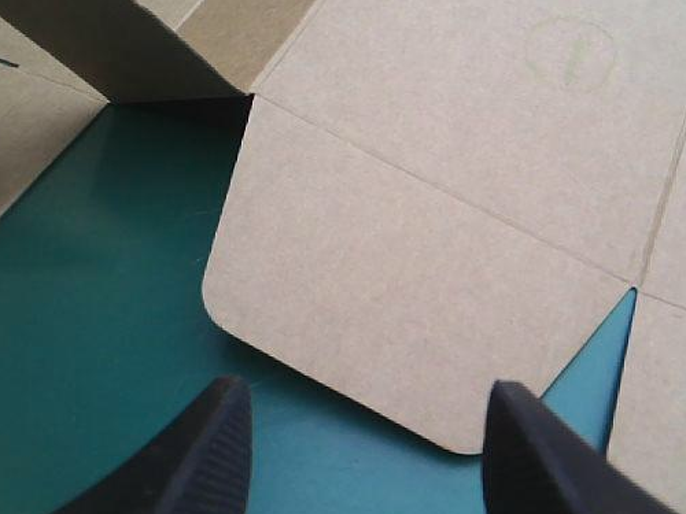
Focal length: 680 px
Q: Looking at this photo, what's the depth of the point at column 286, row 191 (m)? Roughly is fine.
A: 0.27 metres
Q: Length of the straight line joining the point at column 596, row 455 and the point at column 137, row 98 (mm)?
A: 291 millimetres
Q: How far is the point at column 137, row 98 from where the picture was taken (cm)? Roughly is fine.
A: 33 centimetres
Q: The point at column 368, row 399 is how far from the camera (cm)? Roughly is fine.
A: 24 centimetres
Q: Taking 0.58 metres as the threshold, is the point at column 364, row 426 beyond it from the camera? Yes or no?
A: No
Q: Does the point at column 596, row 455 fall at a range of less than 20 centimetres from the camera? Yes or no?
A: Yes
